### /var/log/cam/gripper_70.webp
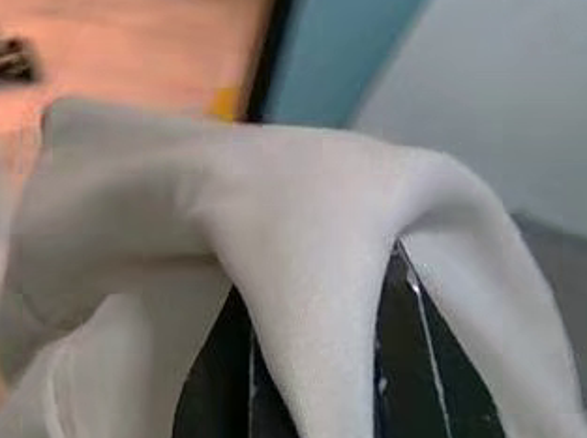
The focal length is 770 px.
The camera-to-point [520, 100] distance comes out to 86.6 cm.
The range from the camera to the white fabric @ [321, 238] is 8.3 cm.
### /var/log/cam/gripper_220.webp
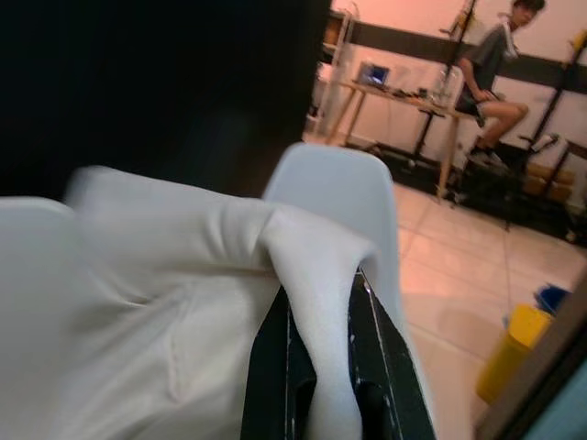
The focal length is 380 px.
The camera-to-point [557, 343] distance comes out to 84.6 cm.
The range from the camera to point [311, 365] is 6.9 cm.
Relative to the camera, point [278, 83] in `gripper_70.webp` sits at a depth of 90.8 cm.
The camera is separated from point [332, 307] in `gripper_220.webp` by 7.6 cm.
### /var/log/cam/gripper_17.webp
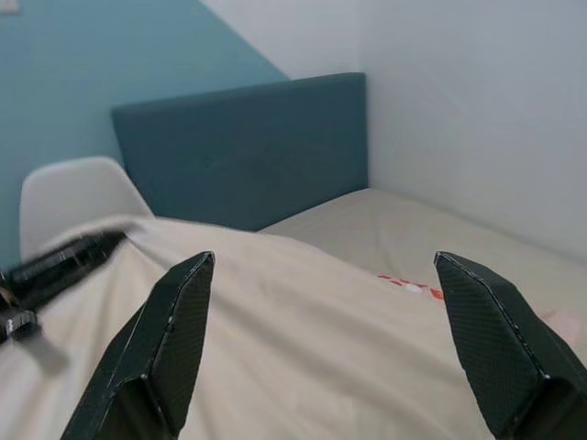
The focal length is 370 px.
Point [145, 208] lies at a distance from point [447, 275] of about 100.5 cm.
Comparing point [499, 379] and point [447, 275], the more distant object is point [447, 275].
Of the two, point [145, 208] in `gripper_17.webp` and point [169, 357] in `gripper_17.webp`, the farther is point [145, 208] in `gripper_17.webp`.
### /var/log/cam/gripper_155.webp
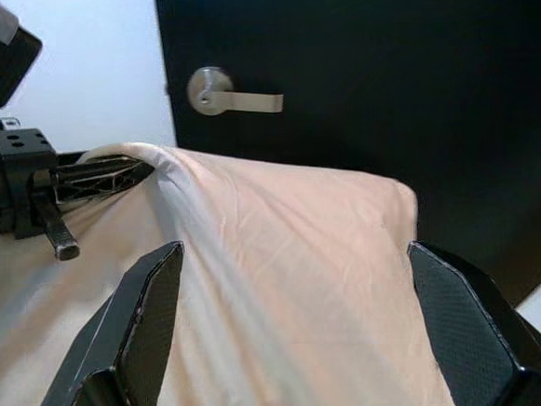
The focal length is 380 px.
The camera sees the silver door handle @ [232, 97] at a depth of 50.9 cm.
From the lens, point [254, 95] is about 50.2 cm away.
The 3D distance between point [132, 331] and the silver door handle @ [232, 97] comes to 46.7 cm.
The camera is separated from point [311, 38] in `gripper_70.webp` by 85.9 cm.
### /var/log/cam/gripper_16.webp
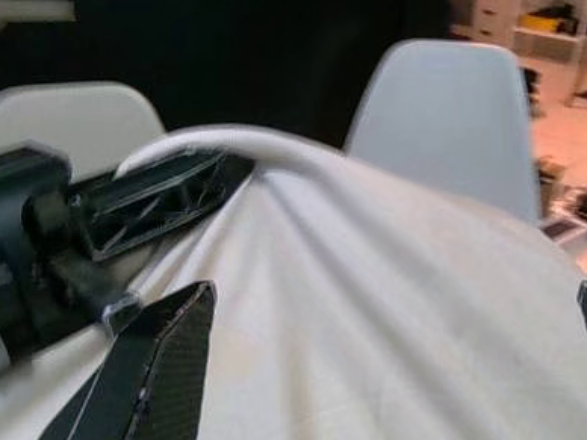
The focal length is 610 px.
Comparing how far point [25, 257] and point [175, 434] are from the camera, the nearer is point [175, 434].
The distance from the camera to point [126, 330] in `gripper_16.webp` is 9.2 cm.
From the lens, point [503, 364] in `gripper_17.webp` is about 7.8 cm away.
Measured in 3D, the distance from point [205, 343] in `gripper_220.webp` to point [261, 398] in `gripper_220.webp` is 4.8 cm.
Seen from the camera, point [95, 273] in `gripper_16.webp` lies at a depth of 16.4 cm.
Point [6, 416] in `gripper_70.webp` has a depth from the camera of 12.4 cm.
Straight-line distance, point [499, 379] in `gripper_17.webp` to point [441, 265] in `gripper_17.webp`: 4.0 cm.
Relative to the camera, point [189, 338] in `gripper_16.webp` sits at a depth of 9.7 cm.
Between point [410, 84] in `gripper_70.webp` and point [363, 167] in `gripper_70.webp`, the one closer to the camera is point [363, 167] in `gripper_70.webp`.
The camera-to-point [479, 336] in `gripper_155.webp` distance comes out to 7.7 cm.
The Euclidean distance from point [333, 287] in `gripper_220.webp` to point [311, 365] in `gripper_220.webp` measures 1.7 cm.
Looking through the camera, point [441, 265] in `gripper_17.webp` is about 11.5 cm away.
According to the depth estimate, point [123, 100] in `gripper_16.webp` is 89.3 cm from the camera.
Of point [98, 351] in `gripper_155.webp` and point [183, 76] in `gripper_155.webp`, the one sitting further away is point [183, 76] in `gripper_155.webp`.
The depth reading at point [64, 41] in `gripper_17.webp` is 88.9 cm.
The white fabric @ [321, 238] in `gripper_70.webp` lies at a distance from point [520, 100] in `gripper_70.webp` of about 83.4 cm.
